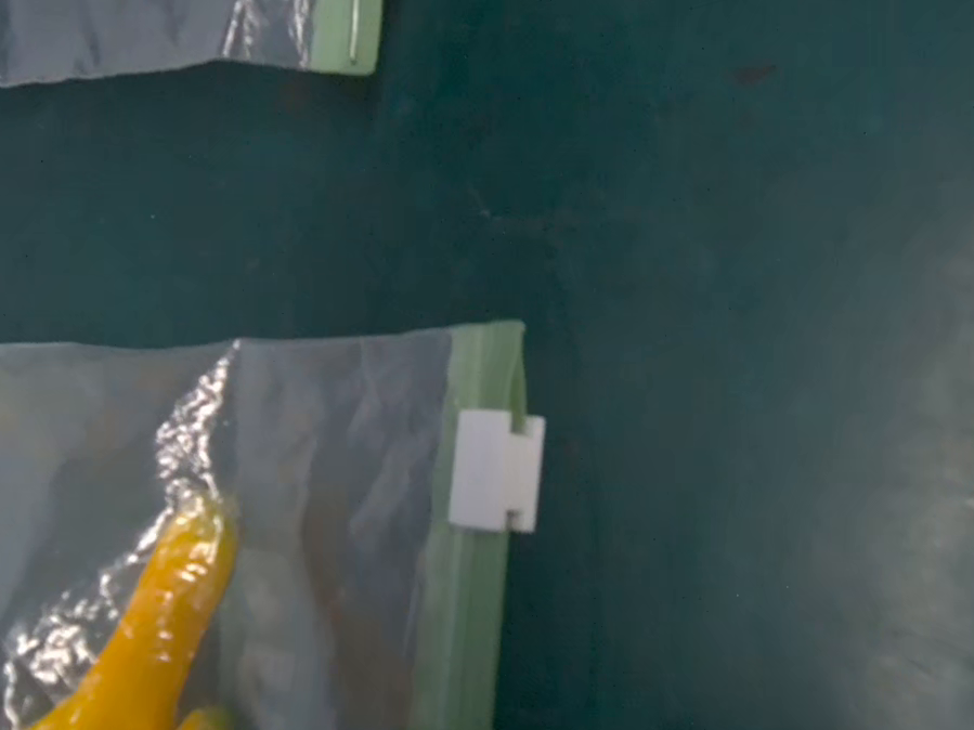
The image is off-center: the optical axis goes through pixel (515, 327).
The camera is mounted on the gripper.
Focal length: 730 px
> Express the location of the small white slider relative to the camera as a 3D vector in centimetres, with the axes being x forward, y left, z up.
[11.6, 0.2, -1.7]
